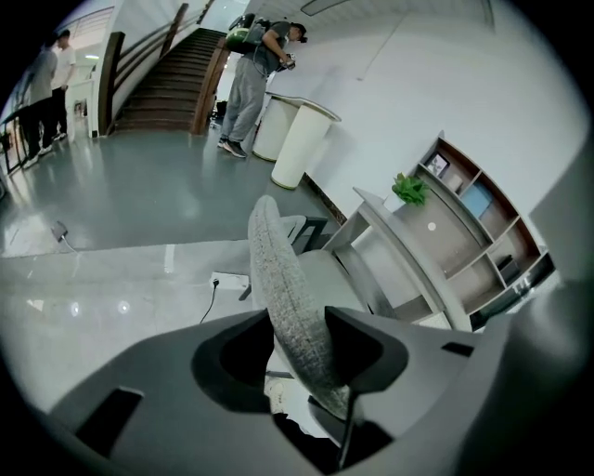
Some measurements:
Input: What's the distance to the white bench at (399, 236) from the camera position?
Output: 504 mm
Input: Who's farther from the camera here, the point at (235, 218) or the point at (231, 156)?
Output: the point at (231, 156)
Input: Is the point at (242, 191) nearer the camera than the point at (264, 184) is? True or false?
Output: true
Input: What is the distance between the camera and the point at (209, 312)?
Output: 617 mm
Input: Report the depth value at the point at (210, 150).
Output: 1296 mm
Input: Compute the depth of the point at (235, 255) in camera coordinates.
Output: 793 mm
